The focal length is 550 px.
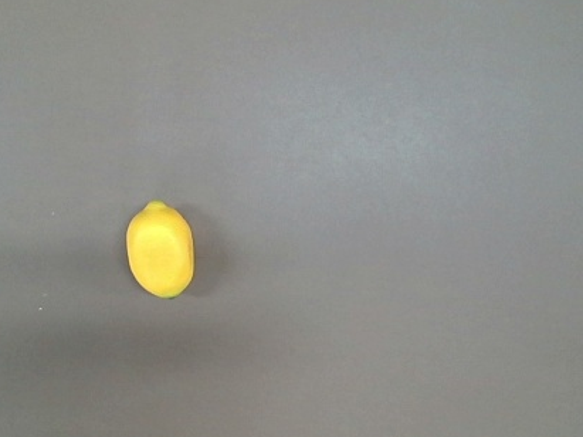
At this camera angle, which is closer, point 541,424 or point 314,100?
point 314,100

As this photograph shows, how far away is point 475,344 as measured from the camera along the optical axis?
1.859 ft

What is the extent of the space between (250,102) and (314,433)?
0.345m

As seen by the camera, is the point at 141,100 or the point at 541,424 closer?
the point at 141,100

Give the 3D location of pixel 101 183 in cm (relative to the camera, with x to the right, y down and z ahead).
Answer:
(-18.8, -3.4, 53.7)

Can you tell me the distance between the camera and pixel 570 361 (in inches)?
22.55

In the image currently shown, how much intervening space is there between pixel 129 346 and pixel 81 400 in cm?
7.8

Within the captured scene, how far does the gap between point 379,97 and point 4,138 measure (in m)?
0.367

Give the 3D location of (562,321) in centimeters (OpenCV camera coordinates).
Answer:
(27.9, 10.7, 56.9)

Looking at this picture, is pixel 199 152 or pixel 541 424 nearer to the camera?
pixel 199 152

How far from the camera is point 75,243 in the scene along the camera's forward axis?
0.540m

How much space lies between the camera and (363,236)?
553mm

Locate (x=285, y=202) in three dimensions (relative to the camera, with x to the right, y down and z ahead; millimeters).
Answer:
(-6, -16, 547)

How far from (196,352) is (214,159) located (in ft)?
0.645

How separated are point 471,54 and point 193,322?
0.379 metres

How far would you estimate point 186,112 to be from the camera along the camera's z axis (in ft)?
1.759

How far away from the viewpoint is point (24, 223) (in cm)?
53.6

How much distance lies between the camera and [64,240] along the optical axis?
539mm

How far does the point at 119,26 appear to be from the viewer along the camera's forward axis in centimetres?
52.8

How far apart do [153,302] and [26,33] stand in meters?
0.287

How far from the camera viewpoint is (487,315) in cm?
56.5
